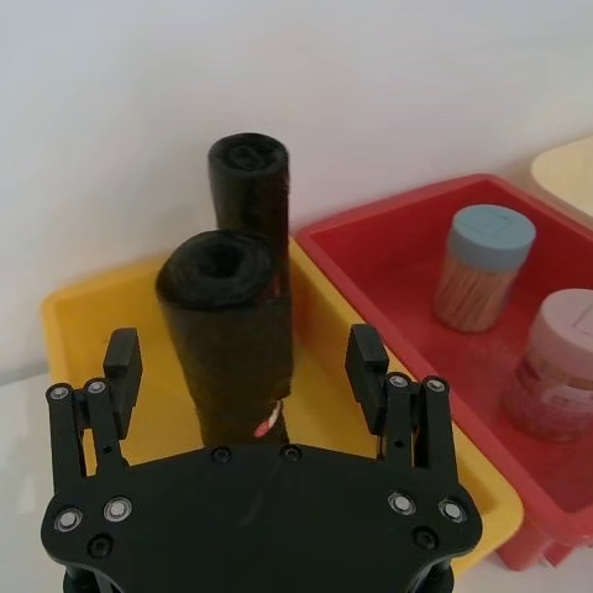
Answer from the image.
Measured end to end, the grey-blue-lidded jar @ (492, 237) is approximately 93 millimetres.
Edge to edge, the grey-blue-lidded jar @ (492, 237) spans 46 millimetres.
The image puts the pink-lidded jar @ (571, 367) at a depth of 255 millimetres.
